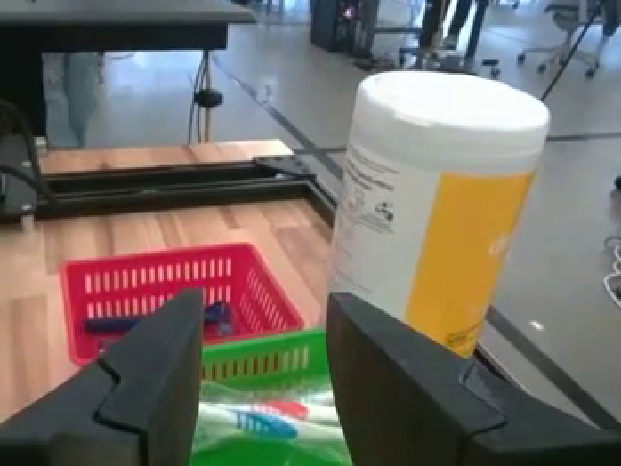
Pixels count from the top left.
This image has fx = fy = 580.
### camera distance: pixel (225, 308) less than pixel (216, 104)?
yes

### which is deeper pixel (548, 274) or pixel (242, 125)
Pixel (242, 125) is the more distant one.

### How far is pixel (356, 32) from me, looking through this camera? A rough figure will do.
That's 4.8 meters.

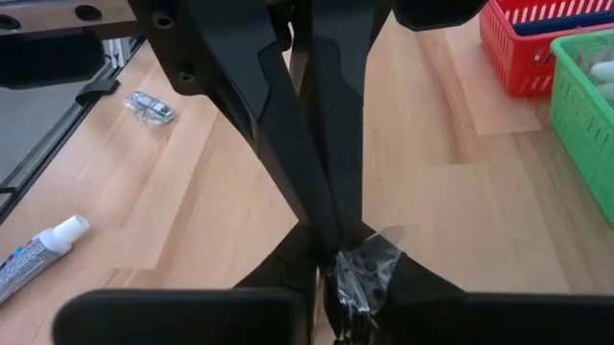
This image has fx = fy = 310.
### camera distance: pixel (422, 193) less than pixel (502, 234)?
no

### which is deeper pixel (280, 62) or pixel (586, 145)
Pixel (586, 145) is the more distant one.

### How far is pixel (414, 237) from me, looking through this camera? A rough figure will do.
That's 0.2 meters.

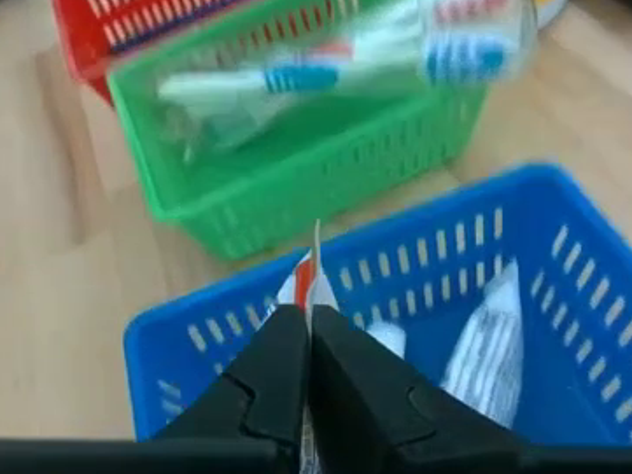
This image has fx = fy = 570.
### camera distance: pixel (86, 154) less than pixel (13, 350)?
no

### which is deeper pixel (359, 209) or pixel (477, 67)
Pixel (359, 209) is the more distant one.

### How far is pixel (21, 432) from me, looking through this camera? A rough figure will do.
That's 0.2 meters.

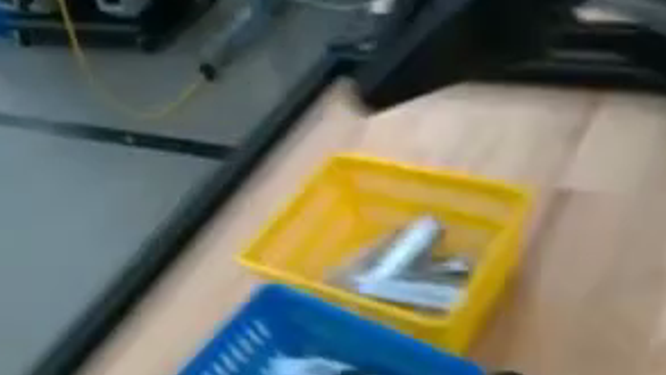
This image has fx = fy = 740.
### camera distance: pixel (644, 192) less than pixel (128, 228)?
yes

### which is deeper pixel (428, 176) or pixel (633, 69)
Pixel (633, 69) is the more distant one.

### How far is pixel (239, 326) from me, looking through this camera? A rough figure will do.
That's 0.4 meters.

